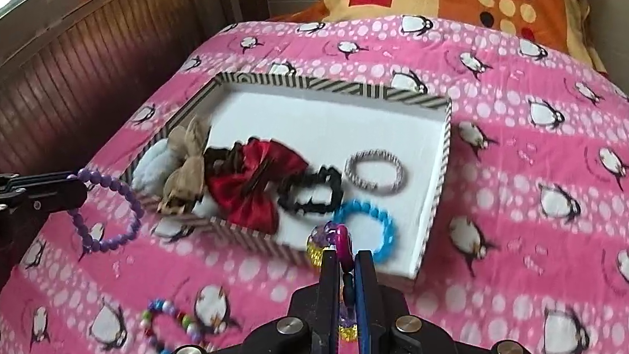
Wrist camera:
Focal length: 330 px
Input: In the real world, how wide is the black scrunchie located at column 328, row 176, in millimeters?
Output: It's about 62 millimeters across.
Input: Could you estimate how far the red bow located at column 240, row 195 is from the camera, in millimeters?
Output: 294 millimeters from the camera.
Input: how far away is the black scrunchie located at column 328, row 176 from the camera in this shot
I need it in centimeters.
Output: Around 32.1 centimeters.
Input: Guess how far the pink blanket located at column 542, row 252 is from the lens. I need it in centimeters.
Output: I'd say 25.1 centimeters.
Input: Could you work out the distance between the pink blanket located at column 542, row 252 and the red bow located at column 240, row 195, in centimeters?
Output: It comes to 28.6 centimeters.
